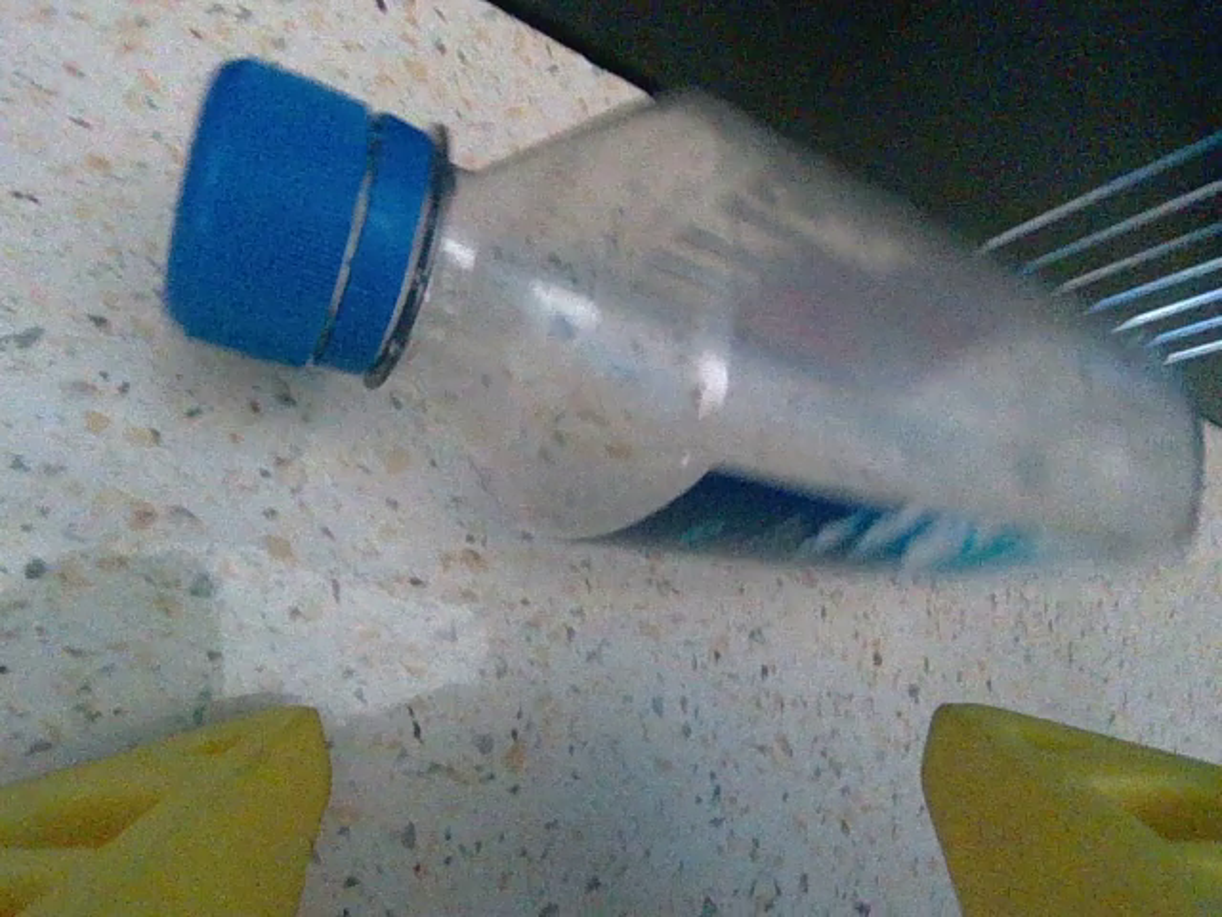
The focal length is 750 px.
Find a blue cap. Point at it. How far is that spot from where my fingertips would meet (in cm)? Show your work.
Where the fingertips would meet: pixel (625, 744), depth ~ 9.3 cm
Blue cap: pixel (287, 151), depth ~ 7.5 cm
Ahead = object depth - fingertip depth = 7.5 - 9.3 = -1.8 cm
Right of the fingertips ~ -3.4 cm
Down from the fingertips ~ -6.6 cm
Straight-line distance = sqrt(ahead**2 + right**2 + down**2) = sqrt((-1.8)**2 + (-3.4)**2 + (-6.6)**2) = 7.6 cm
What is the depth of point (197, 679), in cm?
9.3
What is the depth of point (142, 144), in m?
0.101
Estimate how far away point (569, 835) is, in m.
0.117
